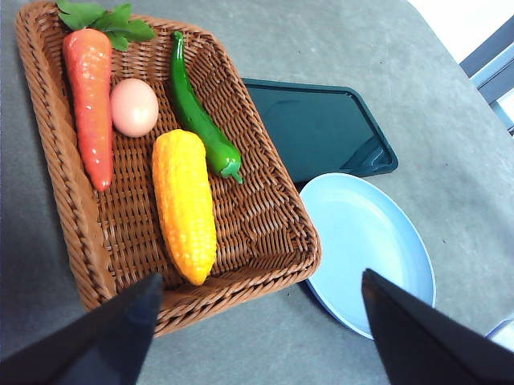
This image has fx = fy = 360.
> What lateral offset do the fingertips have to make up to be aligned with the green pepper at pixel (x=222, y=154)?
Maybe 4.0 centimeters to the left.
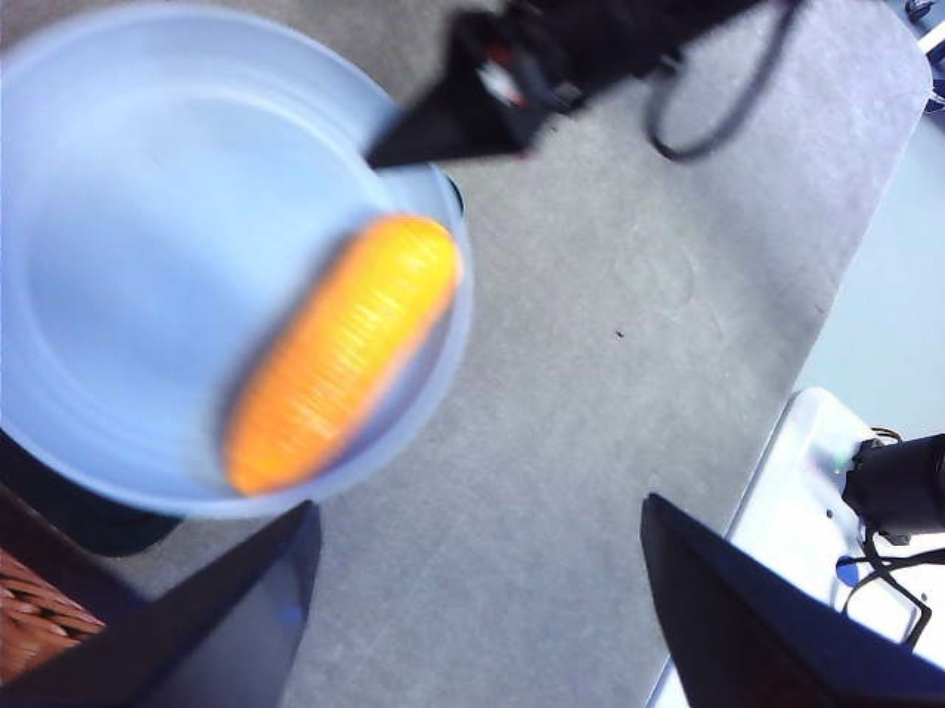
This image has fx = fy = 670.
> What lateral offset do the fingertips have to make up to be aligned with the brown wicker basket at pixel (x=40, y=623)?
Maybe 15.5 centimeters to the left.
